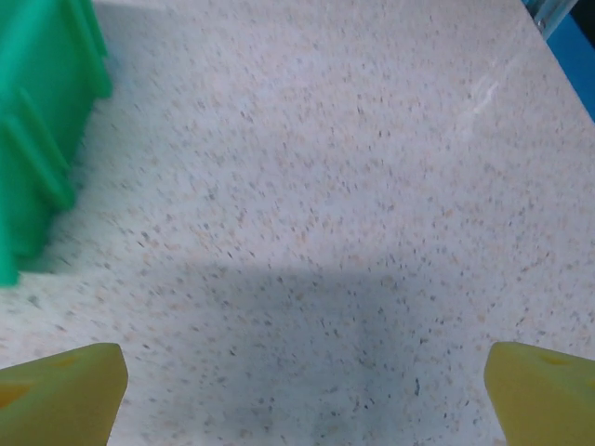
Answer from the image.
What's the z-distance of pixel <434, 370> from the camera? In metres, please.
Roughly 0.185 m.

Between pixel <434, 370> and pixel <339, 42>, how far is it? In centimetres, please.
Looks like 27.2 cm.

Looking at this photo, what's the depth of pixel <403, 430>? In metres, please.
Estimated at 0.168 m.

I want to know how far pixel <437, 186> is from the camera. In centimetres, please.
Maybe 24.8 cm.

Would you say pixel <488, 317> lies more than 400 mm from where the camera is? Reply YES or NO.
NO

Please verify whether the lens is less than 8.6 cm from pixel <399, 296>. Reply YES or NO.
NO

